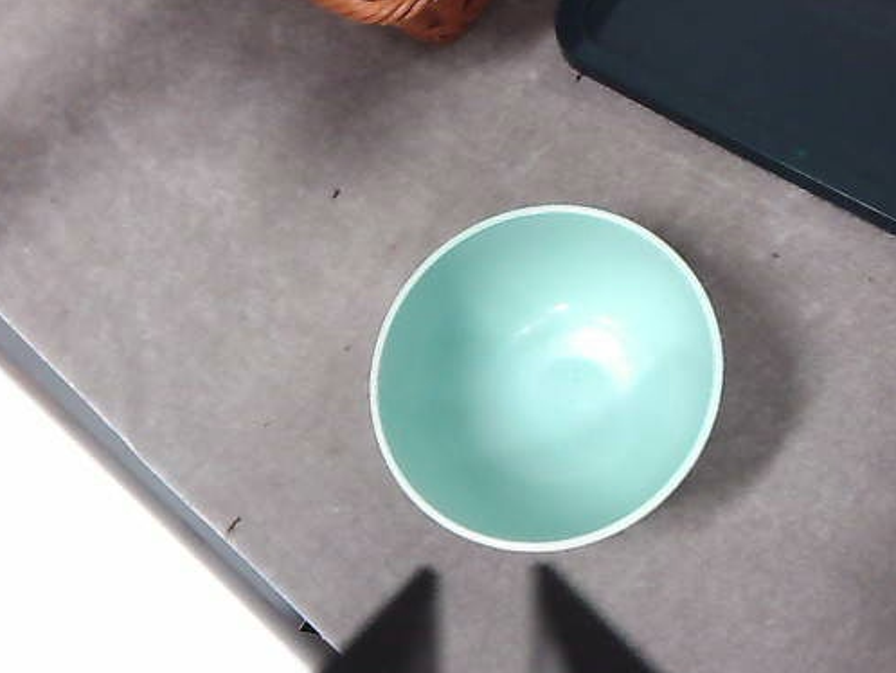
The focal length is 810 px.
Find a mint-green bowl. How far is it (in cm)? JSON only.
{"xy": [549, 355], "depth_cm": 33.2}
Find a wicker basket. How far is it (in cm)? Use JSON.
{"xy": [434, 4], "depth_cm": 32.6}
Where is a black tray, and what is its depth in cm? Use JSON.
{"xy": [886, 89], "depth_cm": 31.3}
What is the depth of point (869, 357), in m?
0.29
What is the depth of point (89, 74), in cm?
45.8
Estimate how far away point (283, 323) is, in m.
0.38
